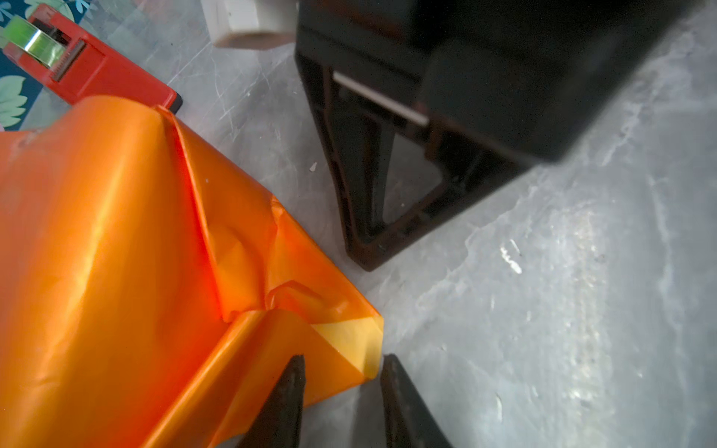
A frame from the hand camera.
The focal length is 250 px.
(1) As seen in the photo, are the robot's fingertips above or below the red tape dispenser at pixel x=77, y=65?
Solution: below
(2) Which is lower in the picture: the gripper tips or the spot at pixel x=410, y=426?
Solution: the spot at pixel x=410, y=426
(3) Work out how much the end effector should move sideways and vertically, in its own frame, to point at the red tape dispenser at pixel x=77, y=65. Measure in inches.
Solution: left 7.2, up 4.1
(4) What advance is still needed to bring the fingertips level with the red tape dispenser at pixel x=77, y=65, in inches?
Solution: 5.6
